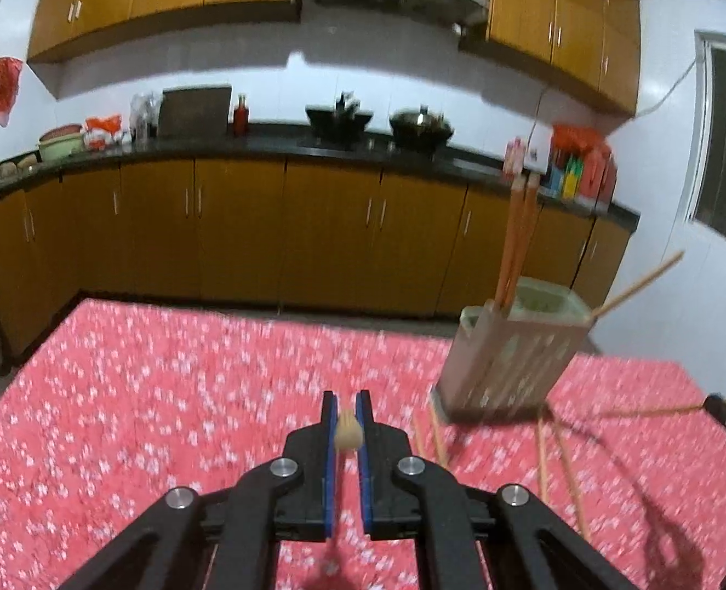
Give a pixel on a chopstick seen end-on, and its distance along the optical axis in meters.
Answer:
(349, 437), 0.107 meters

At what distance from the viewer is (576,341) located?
28.3cm

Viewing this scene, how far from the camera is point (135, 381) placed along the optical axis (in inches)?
11.39

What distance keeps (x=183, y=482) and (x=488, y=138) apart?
2076 mm

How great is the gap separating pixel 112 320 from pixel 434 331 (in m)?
1.44

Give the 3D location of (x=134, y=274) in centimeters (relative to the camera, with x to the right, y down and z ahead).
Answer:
(-108.4, -11.9, 134.1)

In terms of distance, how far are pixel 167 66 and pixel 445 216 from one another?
1.72m

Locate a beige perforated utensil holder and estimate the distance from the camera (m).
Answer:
(515, 354), 0.278 m

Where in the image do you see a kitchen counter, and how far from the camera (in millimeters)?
[292, 148], 1212 millimeters

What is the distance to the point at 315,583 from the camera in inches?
6.51

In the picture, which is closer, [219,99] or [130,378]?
[130,378]

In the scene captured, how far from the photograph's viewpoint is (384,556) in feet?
0.63

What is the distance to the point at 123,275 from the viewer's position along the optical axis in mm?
1333

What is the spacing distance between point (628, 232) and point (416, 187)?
1365 mm

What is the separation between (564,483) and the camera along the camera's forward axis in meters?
0.26

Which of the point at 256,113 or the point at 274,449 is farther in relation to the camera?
the point at 256,113

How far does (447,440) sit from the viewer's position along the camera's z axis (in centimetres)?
30.3

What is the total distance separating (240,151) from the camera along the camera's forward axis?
45.60 inches

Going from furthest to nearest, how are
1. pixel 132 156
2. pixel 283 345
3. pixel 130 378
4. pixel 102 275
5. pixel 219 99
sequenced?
pixel 219 99 > pixel 102 275 > pixel 132 156 > pixel 283 345 > pixel 130 378

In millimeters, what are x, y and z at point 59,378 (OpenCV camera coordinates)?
(-341, 87, 254)
